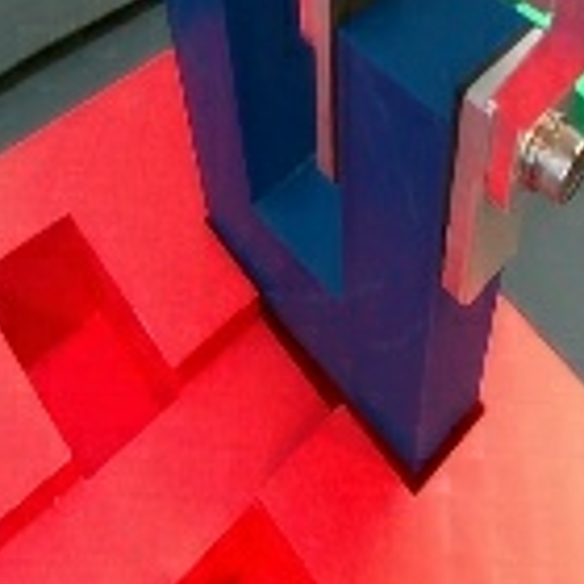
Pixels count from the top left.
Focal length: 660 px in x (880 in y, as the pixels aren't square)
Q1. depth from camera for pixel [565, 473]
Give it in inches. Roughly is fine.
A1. 7 inches

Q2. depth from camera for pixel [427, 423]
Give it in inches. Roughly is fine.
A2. 7 inches

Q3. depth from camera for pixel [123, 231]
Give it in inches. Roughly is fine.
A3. 9 inches

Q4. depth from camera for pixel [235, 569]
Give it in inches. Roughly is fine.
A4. 8 inches

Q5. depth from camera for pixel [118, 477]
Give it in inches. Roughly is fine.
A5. 8 inches

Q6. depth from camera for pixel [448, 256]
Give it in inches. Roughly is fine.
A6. 5 inches

